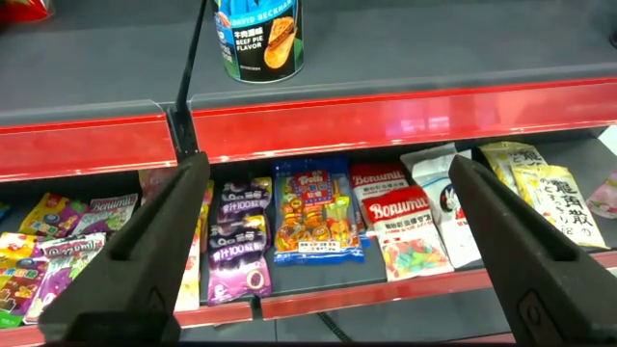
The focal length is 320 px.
Which has the larger depth value, the green can at 257,39 or the spot at 213,307?
Answer: spot at 213,307
Taking depth into account, what's the distance between the green can at 257,39 and the spot at 289,35, in centimeters?
Answer: 2.4
Measure the spot at 213,307 to the spot at 345,201, straight line. [centimeters]
Answer: 30.6
Please report the distance between the lens and the spot at 345,201. [centimeters]
Answer: 62.5
Let me check the distance from the spot at 546,230 to the spot at 388,36. [centimeters]
Answer: 25.0
